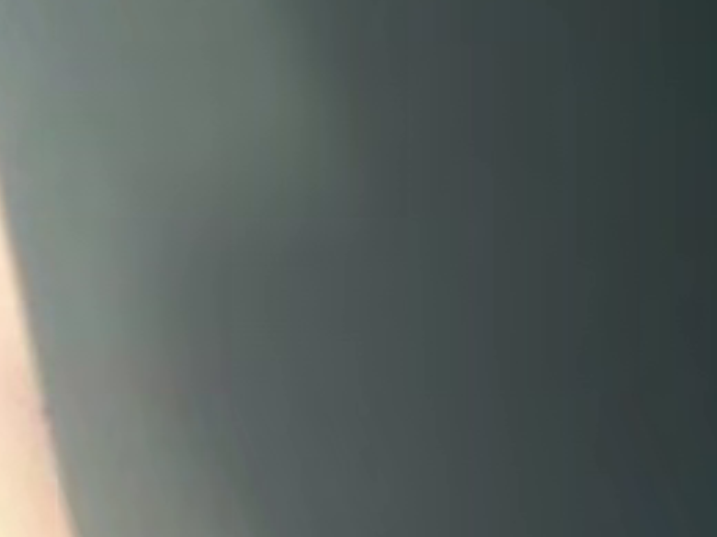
Operator: Looking at this photo, what's the depth of the spot at (244, 216)?
A. 1.1 inches B. 1.8 inches
Robot: B
Operator: Find the depth of the spot at (194, 59).
A. 1.1 inches B. 2.0 inches C. 3.5 inches D. 6.4 inches
Robot: B
Operator: Report the depth value at the spot at (318, 403).
A. 1.3 inches B. 1.9 inches
Robot: B
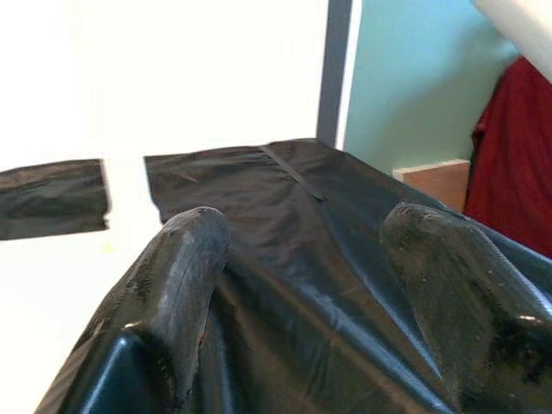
Operator: Looking at this photo, what's the depth of the spot at (221, 236)?
A. 13.4 inches B. 5.7 inches C. 8.7 inches D. 3.7 inches
Robot: D
Operator: Find the depth of the spot at (362, 53).
A. 33.5 inches B. 20.0 inches
Robot: A
Operator: Report the depth value at the spot at (325, 345).
A. 36.7 inches B. 19.8 inches C. 10.7 inches
Robot: C
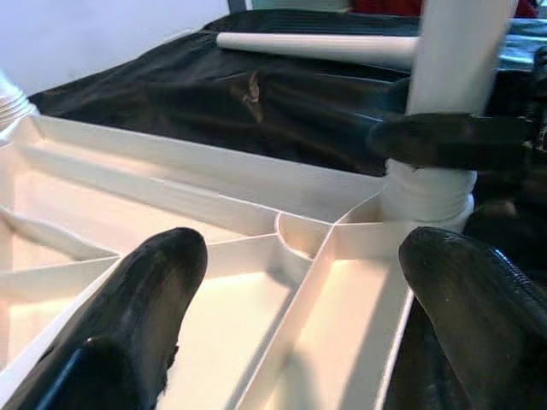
Operator: Looking at this photo, what's the depth of the spot at (316, 227)?
A. 8.0 inches B. 2.5 inches C. 14.2 inches D. 4.5 inches
Robot: A
Operator: Find the depth of the spot at (254, 313).
A. 3.8 inches B. 7.1 inches
Robot: B
Operator: Report the depth value at the spot at (438, 207).
A. 7.7 inches B. 15.7 inches
Robot: A
